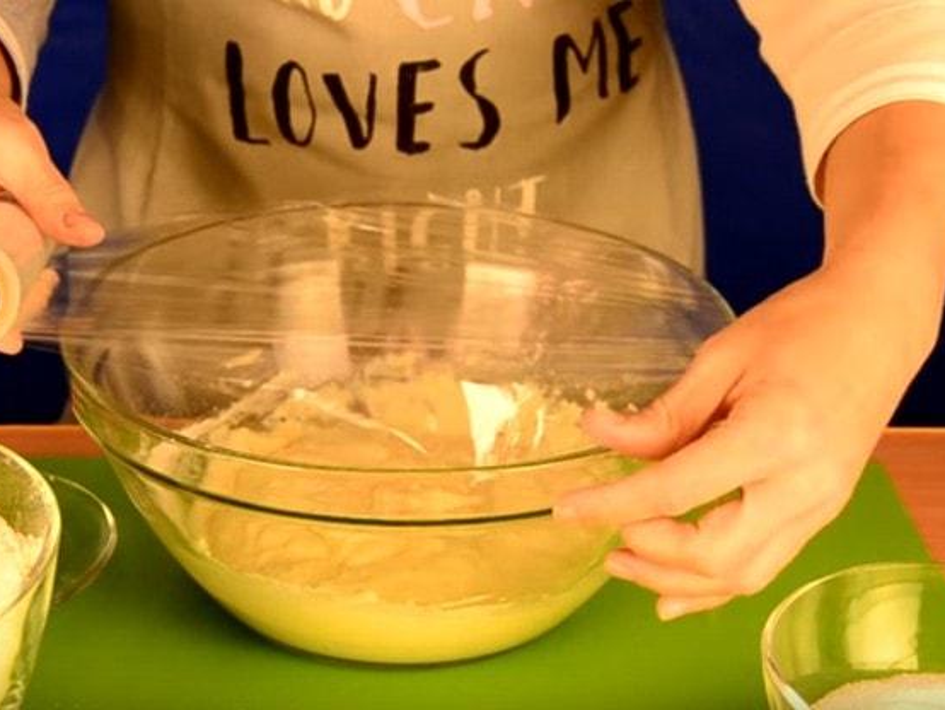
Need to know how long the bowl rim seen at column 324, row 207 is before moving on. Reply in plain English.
I'd put the bowl rim seen at column 324, row 207 at 281 millimeters.

